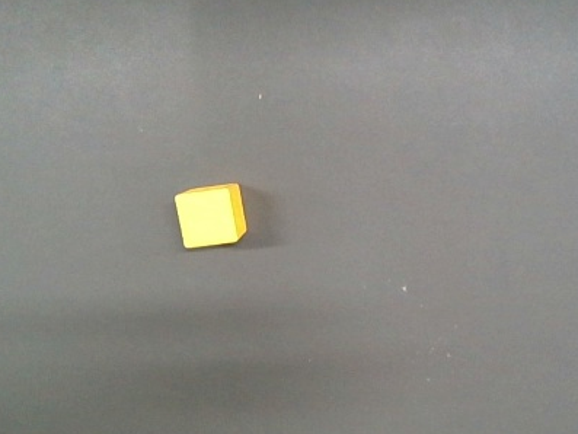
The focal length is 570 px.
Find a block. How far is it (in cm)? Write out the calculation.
Pixel: (210, 211)
Edges: (206, 186), (216, 245)
Apparent size = √((216 - 206)² + (245 - 186)²) = 60 px
Actual size ≈ 5.4 cm
Depth = focal length × actual size / apparent size = 570 × 5.4 / 60 = 51.3 cm
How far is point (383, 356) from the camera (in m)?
0.590
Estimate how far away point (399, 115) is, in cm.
53.7
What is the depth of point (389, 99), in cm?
53.4
